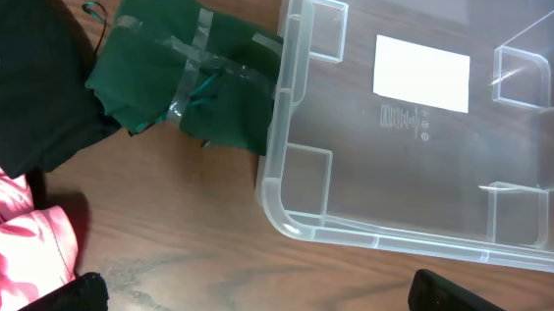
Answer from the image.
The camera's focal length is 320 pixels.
If each half of the frame held a separate inventory, which half's inventory, left or right, would be missing the black garment near column 19, row 117?
right
If the left half of the photo were blacked out, could you still see the part of the black garment near column 19, row 117?
no
